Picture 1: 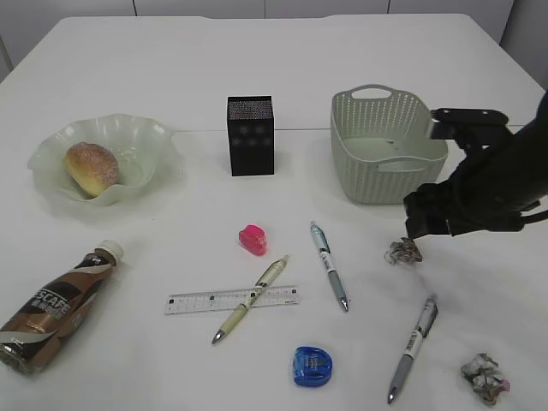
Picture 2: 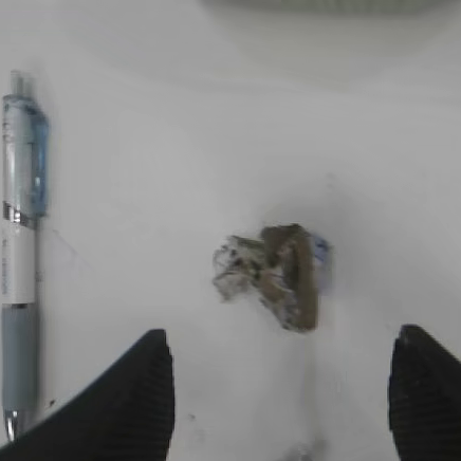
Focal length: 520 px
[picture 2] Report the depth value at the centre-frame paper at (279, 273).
Approx. 16.9 cm

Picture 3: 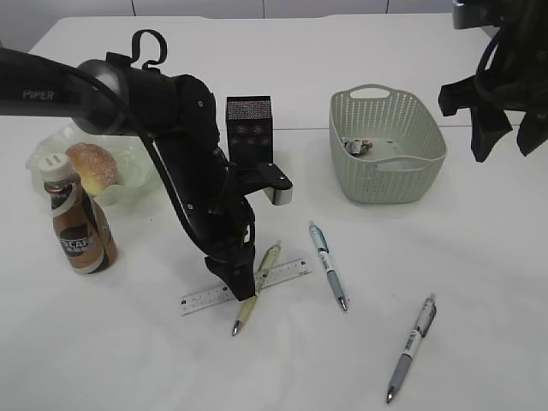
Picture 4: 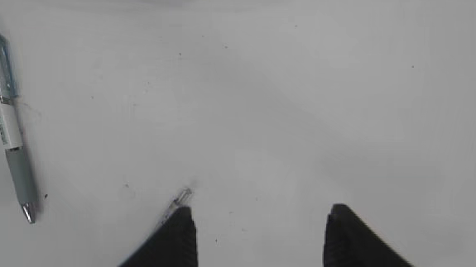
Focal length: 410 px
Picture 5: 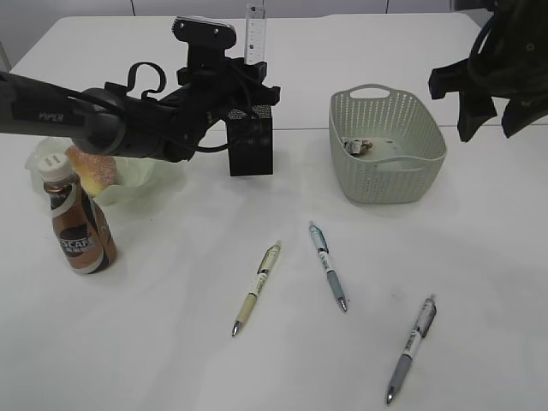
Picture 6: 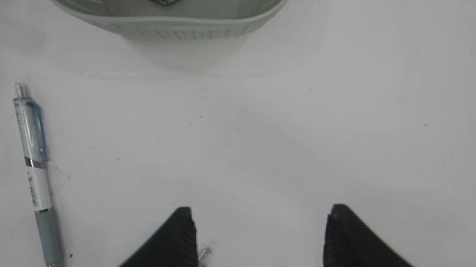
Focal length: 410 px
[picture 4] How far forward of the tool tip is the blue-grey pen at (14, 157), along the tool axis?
Approx. 15.7 cm

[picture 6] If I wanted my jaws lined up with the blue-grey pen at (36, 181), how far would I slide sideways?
Left 15.9 cm

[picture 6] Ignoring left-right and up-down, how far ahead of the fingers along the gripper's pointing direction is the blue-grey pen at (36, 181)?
Approx. 16.1 cm

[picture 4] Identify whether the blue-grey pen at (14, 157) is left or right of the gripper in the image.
Left

